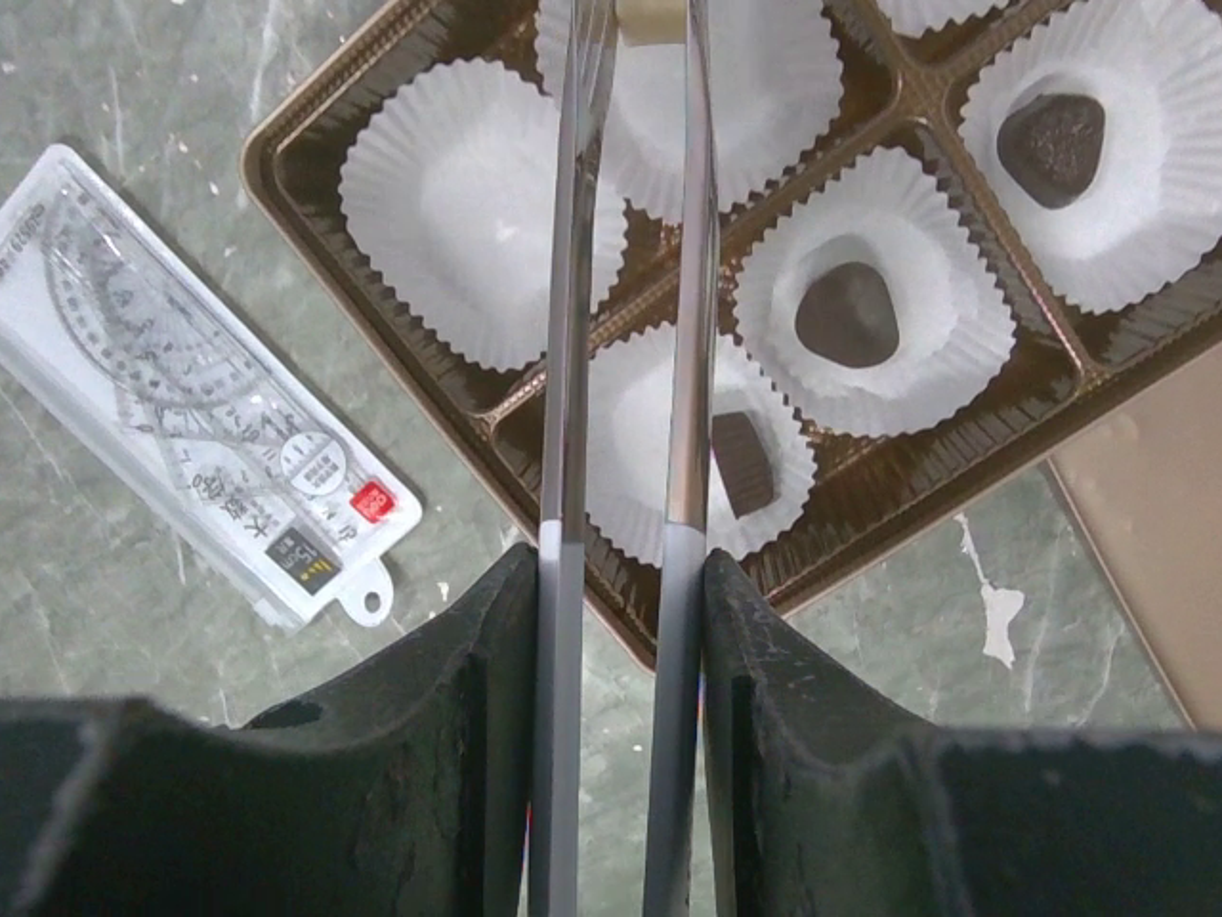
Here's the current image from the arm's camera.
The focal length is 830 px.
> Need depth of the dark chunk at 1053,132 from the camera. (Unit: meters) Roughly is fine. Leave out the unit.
0.25
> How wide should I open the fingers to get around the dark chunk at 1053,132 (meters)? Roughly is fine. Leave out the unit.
0.03
